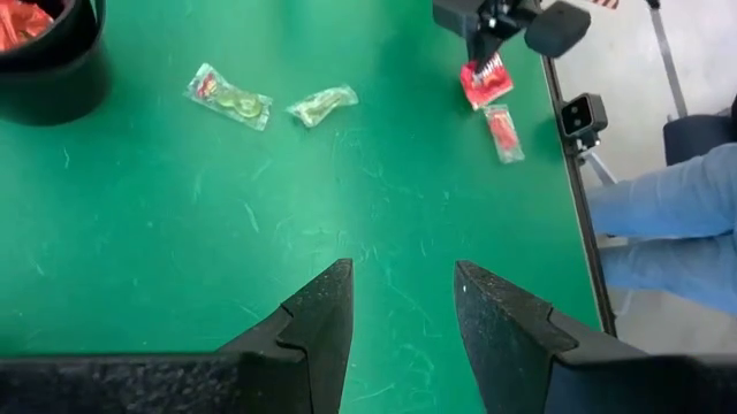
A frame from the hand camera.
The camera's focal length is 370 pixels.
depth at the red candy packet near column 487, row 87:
18.0 inches
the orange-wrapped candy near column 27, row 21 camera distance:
11.3 inches
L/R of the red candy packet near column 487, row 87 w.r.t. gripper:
Right
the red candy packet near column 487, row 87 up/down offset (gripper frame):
Up: 1.6 inches
